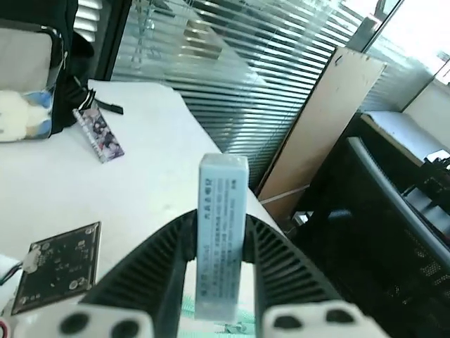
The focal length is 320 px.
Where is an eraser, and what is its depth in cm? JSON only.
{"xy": [223, 172], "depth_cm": 11.2}
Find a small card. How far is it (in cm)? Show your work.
Position in the image: (103, 141)
Edges: (85, 109), (113, 158)
Apparent size = sqrt((113 - 85)^2 + (158 - 109)^2) = 56 px
Physical size: about 10.6 cm
Depth = focal length * physical size / apparent size = 320 * 10.6 / 56 = 60.6 cm
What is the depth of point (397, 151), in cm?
162.5
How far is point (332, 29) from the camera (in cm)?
119.8
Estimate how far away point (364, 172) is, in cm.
56.2
